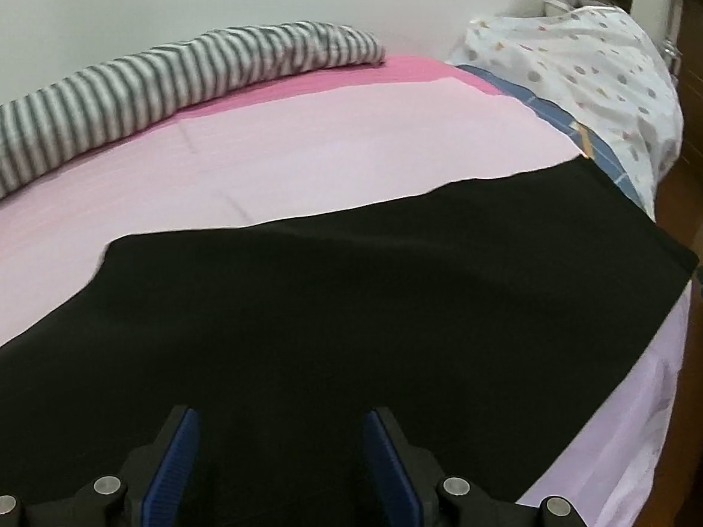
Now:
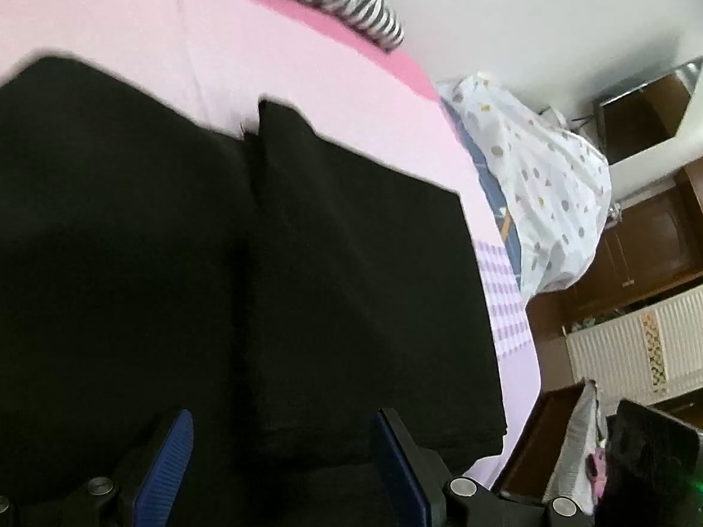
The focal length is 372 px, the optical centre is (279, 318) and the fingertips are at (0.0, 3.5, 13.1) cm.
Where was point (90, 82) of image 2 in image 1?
[152, 244]
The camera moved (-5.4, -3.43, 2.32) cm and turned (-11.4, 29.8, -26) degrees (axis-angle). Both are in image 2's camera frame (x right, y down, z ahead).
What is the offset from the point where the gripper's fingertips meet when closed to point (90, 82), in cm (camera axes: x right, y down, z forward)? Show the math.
Match in image 1: (152, 244)
Lens distortion: too large to triangulate
Depth by eye ≈ 12.2 cm
Right of the camera ≈ -8.3 cm
Down from the camera ≈ -10.3 cm
From the fingertips = (right, down, depth) - fingertips = (-8.3, -10.3, 12.2) - (0.0, 3.5, 13.1) = (-8.3, -13.8, -0.9) cm
Is that point where the fingertips would close? no
